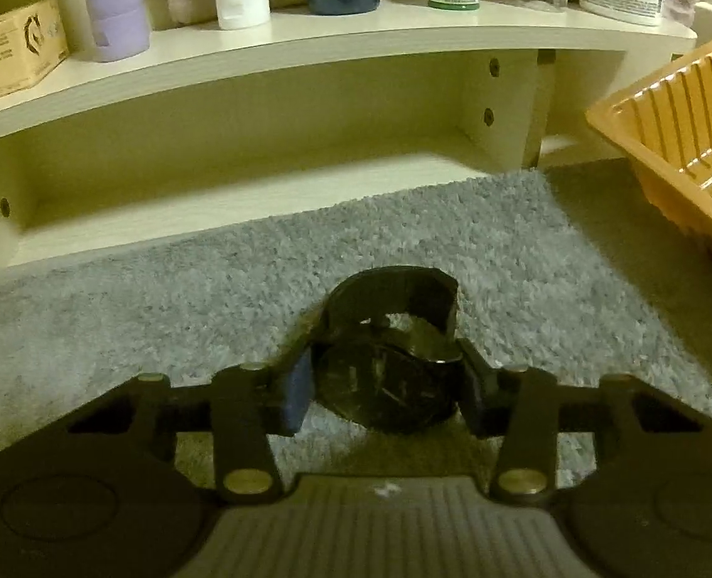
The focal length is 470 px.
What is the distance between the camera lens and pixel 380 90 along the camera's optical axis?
0.928 feet

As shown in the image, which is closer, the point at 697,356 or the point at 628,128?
the point at 697,356

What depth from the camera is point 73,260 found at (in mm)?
214

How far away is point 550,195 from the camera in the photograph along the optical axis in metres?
0.23

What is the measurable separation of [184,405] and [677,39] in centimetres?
31.4

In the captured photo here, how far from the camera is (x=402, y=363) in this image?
12.4cm

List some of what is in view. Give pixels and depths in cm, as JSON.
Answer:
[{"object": "watch", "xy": [393, 370], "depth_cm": 12.6}, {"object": "grey rug", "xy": [148, 301], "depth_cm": 19.3}]

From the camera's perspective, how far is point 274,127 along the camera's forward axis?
0.28 metres

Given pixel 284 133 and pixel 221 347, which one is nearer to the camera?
pixel 221 347

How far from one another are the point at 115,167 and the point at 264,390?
242mm

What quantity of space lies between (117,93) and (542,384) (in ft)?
0.61

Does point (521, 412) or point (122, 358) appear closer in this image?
point (521, 412)

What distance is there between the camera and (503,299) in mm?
186

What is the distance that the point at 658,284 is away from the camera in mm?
183

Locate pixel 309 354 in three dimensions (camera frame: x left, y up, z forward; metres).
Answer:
(0.013, -0.018, 0.126)

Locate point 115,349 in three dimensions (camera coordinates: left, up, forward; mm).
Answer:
(98, -27, 173)

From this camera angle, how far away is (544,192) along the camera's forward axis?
9.28 inches

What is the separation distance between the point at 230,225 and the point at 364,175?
0.09 m
